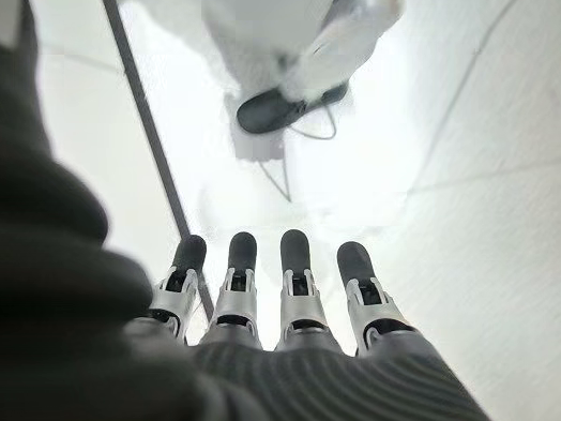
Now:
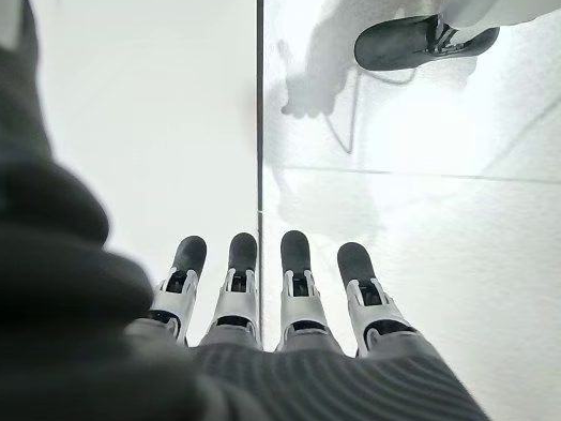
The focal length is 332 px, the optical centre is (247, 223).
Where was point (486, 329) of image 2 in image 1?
[426, 337]
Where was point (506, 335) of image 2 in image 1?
[445, 337]
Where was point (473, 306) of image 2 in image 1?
[407, 319]
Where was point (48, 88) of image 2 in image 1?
out of view
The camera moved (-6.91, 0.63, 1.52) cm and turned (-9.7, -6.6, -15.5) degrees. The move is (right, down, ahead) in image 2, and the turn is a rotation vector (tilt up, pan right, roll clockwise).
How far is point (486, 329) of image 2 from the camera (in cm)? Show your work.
In image 1: (426, 337)
Lens distortion: too large to triangulate
Depth ~ 55.8 cm
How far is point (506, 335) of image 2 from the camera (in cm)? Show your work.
In image 1: (445, 337)
Lens distortion: too large to triangulate
Depth ~ 55.0 cm
